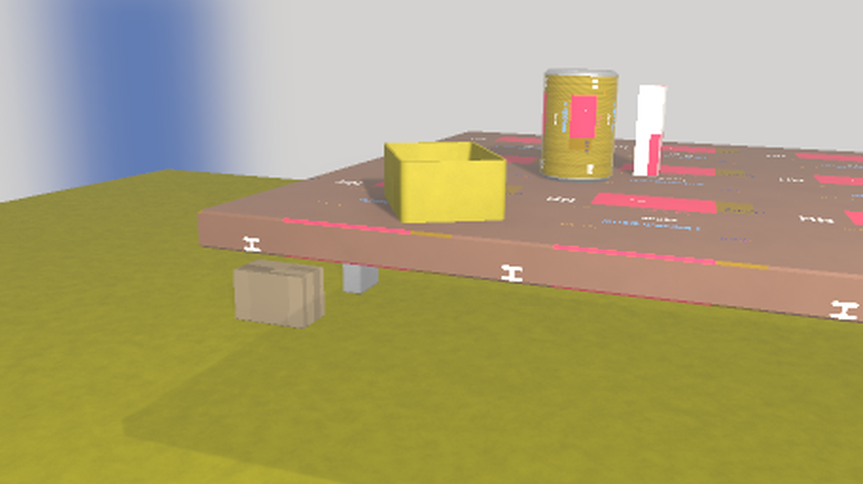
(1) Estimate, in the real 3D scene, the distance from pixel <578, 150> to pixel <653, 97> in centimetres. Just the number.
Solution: 11.2
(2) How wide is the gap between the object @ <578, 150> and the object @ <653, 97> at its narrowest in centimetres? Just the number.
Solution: 3.2
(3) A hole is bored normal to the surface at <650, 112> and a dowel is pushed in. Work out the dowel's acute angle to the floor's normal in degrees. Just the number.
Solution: 90
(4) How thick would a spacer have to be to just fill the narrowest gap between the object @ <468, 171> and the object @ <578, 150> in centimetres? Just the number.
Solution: 10.8
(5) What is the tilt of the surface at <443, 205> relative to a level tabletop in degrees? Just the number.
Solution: 90
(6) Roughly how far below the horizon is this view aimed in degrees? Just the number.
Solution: 15
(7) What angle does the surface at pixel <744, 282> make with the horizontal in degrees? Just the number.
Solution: 90
